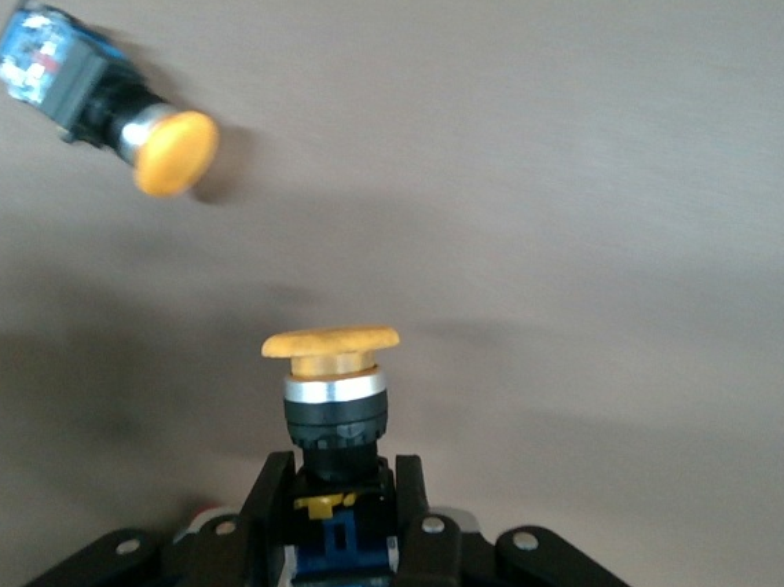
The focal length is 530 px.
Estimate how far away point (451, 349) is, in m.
0.23
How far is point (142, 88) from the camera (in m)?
0.20
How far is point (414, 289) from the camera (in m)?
0.23
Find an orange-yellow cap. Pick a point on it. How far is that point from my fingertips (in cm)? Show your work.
Where the fingertips would meet: at (343, 481), depth ≈ 16.4 cm
Orange-yellow cap: at (178, 151), depth ≈ 19.8 cm
Forward = object depth − fingertip depth = 19.8 − 16.4 = 3.4 cm
Right of the fingertips ≈ -6.4 cm
Down from the fingertips ≈ -11.1 cm
Total distance = √(forward² + right² + down²) = √(3.4² + (-6.4)² + (-11.1)²) = 13.3 cm
